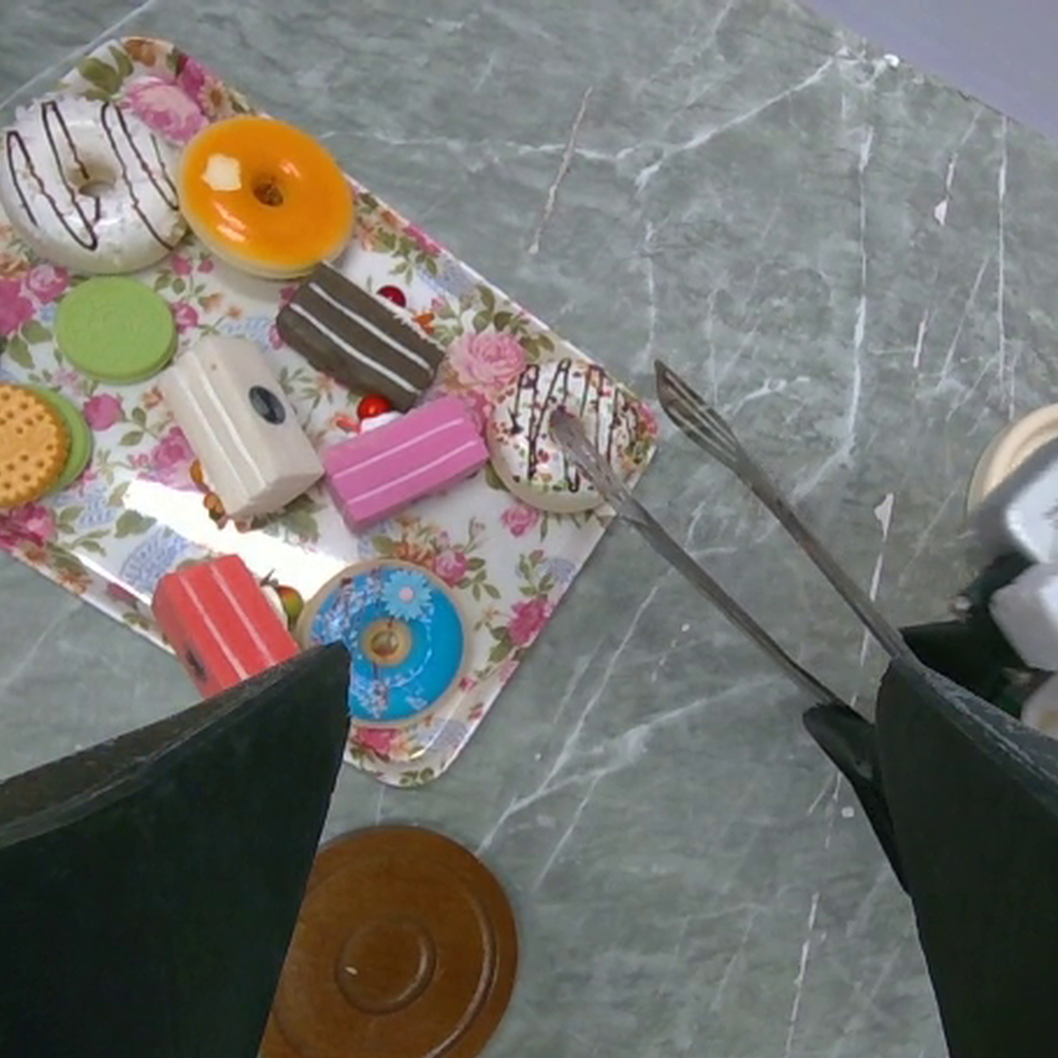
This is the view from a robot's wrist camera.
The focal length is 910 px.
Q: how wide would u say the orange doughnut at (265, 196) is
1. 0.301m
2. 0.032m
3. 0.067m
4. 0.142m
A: 3
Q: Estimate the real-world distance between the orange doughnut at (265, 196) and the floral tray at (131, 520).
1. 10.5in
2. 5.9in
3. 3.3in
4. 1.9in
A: 2
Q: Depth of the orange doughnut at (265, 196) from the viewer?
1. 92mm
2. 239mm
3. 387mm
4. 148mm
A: 3
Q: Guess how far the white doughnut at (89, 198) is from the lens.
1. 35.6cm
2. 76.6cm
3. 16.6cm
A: 1
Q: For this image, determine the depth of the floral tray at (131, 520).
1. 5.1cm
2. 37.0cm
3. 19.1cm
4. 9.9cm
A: 2
